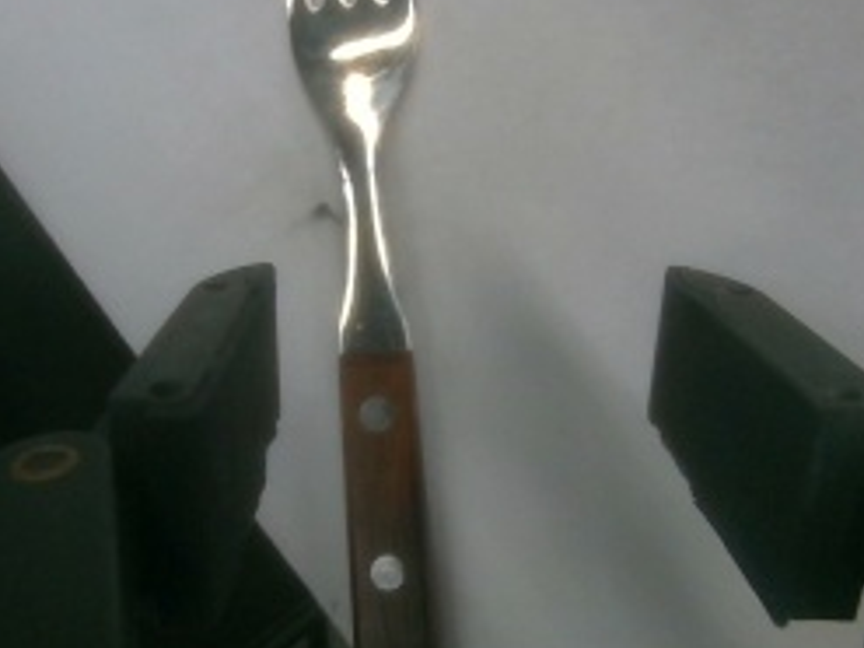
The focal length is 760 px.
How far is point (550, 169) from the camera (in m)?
0.141
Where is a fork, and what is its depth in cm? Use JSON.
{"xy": [351, 8], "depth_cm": 14.5}
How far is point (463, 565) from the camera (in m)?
0.139
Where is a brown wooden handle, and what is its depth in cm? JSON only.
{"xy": [379, 404], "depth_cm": 13.8}
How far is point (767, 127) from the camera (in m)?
0.137
